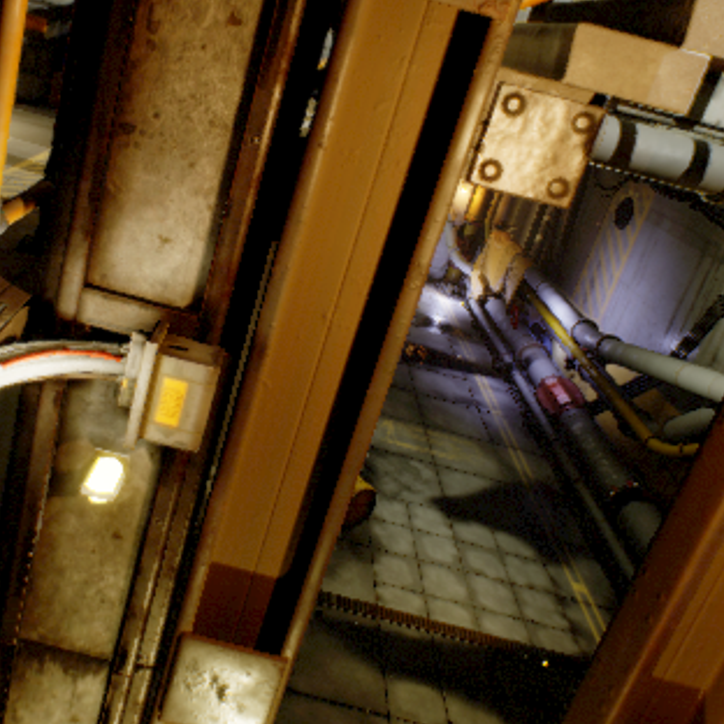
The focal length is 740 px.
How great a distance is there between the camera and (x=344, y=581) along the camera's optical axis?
11.2m

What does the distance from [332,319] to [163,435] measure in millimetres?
727

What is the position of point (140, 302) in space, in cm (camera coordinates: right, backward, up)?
(-78, -249, 21)

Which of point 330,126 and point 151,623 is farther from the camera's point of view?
point 151,623

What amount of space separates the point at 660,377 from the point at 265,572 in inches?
505

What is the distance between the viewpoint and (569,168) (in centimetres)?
317

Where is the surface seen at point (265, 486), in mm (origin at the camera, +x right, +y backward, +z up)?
(-398, -2995, -477)

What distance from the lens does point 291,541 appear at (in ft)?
10.2

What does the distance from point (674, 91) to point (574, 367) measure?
1658 centimetres

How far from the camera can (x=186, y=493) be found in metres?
2.90

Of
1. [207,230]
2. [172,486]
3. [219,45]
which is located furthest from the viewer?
[172,486]

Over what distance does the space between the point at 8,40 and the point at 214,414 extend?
146 centimetres

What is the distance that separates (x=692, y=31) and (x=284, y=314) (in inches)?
77.9

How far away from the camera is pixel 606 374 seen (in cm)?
1795

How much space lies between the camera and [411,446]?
1544cm

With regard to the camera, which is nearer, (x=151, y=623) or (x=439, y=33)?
(x=439, y=33)

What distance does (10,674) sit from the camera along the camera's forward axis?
124 inches

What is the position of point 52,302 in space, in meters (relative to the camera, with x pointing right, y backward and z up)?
(-1.12, -2.54, 0.21)

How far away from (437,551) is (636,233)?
1049cm

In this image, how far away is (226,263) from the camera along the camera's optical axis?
2442 mm

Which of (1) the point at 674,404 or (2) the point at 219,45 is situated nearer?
(2) the point at 219,45

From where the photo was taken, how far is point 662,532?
10.6 feet

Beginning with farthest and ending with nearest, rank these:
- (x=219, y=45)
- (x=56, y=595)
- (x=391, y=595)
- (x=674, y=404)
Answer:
(x=674, y=404)
(x=391, y=595)
(x=56, y=595)
(x=219, y=45)
